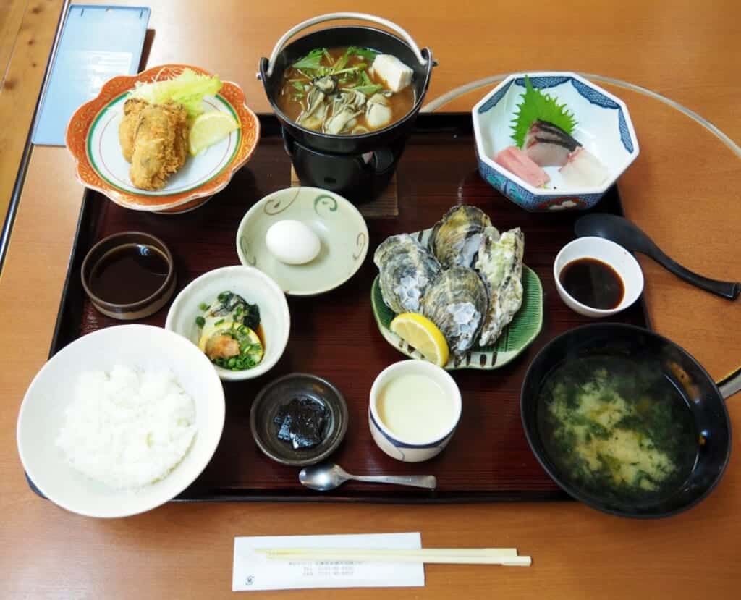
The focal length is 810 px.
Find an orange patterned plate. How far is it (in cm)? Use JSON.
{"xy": [182, 183], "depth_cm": 72.2}
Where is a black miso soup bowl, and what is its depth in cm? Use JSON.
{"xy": [673, 370], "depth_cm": 61.7}
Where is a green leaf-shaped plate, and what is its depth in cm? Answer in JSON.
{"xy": [477, 354], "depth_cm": 65.0}
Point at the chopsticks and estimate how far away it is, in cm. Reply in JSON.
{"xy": [401, 555], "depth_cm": 58.2}
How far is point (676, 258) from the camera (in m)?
0.742
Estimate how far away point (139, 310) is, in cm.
65.9
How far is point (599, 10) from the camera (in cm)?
91.4
